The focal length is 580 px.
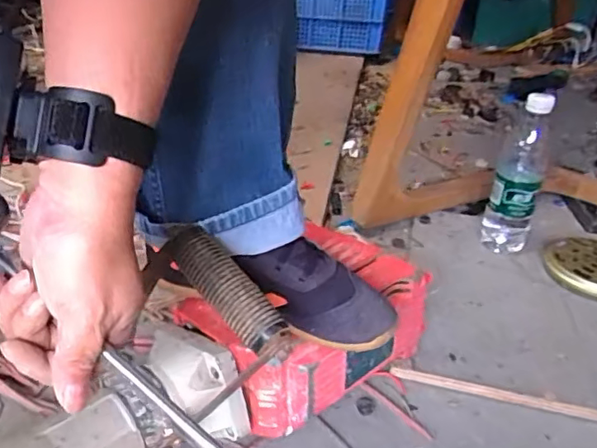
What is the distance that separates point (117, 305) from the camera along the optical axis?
0.932 ft

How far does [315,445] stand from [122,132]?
40.5 cm

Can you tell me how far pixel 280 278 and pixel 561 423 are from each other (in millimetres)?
352

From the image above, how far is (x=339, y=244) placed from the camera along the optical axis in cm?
66.6

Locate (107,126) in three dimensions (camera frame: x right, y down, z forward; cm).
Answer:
(-9.3, -4.7, 28.1)

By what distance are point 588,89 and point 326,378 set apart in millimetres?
2019

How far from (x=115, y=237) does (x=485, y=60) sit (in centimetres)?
232.7

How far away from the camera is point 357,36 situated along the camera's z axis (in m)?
2.166

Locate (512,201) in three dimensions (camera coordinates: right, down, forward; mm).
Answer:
(315, -32, 891)

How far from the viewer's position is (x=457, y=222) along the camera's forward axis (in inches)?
40.86

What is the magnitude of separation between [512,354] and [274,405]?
31.8 cm

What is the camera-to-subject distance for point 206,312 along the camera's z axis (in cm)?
54.8

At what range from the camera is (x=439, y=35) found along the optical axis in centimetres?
89.0

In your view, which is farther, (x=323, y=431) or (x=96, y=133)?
(x=323, y=431)

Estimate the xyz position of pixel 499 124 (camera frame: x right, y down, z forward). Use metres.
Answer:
(0.554, -0.273, 1.688)

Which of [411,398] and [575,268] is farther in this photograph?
[575,268]

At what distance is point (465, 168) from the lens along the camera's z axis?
1.335 metres

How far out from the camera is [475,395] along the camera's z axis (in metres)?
0.652

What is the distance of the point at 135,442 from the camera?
0.464 metres

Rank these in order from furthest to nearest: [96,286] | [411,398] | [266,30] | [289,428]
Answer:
[411,398] > [289,428] > [266,30] > [96,286]

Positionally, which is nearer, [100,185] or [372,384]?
[100,185]

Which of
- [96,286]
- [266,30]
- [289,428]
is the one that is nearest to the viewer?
[96,286]

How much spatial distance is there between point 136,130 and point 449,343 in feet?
1.734
